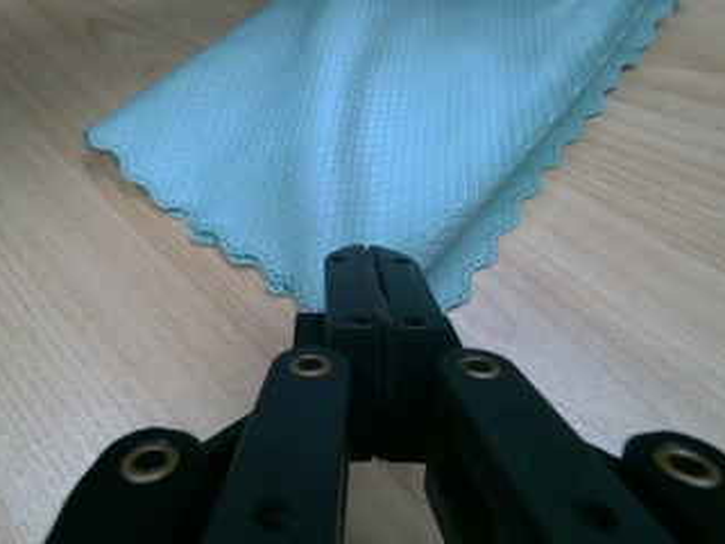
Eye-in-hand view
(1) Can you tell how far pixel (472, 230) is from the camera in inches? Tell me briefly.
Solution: 5.2 inches, roughly.
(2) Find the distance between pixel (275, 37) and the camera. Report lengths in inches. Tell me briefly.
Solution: Roughly 6.5 inches.
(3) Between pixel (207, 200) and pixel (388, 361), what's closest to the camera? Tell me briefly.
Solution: Going with pixel (388, 361).
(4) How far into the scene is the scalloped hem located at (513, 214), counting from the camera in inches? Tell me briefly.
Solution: Depth: 5.3 inches.
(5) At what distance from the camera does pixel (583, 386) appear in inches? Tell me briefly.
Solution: 4.3 inches or so.
